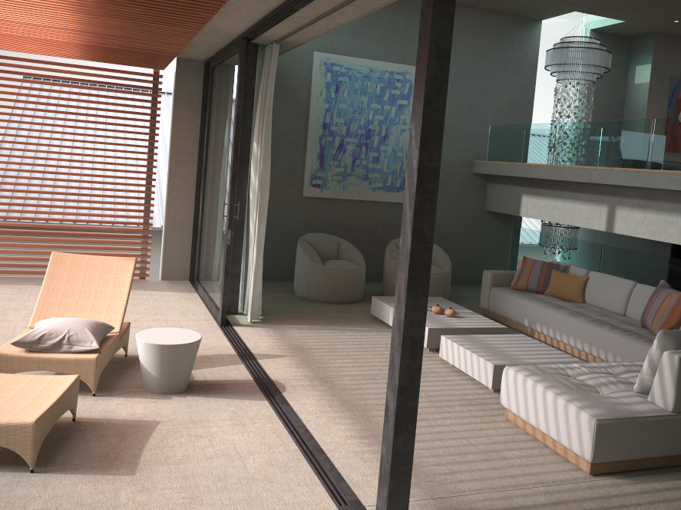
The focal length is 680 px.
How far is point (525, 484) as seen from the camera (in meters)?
4.01

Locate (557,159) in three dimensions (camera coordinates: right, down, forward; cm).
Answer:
(289, -127, 889)

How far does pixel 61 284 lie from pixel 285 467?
273 cm

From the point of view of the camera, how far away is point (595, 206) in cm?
832

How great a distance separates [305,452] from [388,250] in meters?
5.12

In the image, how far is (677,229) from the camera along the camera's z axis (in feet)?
23.4

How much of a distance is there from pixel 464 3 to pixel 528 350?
604 centimetres

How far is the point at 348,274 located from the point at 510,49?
4.74m

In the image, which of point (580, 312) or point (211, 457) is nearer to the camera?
point (211, 457)

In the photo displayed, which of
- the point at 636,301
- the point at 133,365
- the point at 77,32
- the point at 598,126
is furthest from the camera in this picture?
the point at 598,126

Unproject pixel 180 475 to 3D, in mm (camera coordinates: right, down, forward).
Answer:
(-873, 1202, 3844)

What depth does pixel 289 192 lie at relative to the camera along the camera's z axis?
9.60m

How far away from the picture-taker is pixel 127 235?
29.6 feet

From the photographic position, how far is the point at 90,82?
28.1 ft

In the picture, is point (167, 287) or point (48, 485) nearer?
point (48, 485)

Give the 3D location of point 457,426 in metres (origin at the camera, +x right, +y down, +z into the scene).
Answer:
(0.82, 1.19, 4.82)

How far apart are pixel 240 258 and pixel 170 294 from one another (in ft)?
4.61

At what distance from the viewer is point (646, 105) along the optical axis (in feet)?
35.7

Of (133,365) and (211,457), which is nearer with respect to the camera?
(211,457)

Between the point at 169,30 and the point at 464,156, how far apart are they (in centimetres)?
582

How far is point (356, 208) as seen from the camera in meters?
9.98

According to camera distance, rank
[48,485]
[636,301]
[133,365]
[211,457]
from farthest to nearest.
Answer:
1. [636,301]
2. [133,365]
3. [211,457]
4. [48,485]

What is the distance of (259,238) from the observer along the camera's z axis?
7178 millimetres
